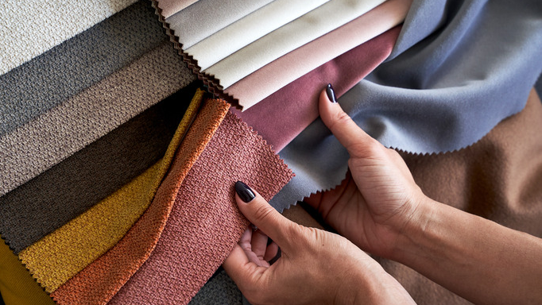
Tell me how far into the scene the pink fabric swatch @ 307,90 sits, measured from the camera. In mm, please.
The camera sees the pink fabric swatch @ 307,90 at a depth of 459 mm.
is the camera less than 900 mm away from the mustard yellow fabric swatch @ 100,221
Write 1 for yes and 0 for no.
1
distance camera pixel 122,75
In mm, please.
The camera is separated from pixel 122,75 by 428 mm.
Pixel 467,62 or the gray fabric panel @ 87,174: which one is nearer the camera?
In this photo, of pixel 467,62 and the gray fabric panel @ 87,174, the one closer to the camera is the gray fabric panel @ 87,174.
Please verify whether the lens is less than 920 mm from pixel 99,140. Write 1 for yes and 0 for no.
1
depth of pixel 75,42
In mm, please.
The estimated depth of pixel 75,42 from the camera is 417 mm.
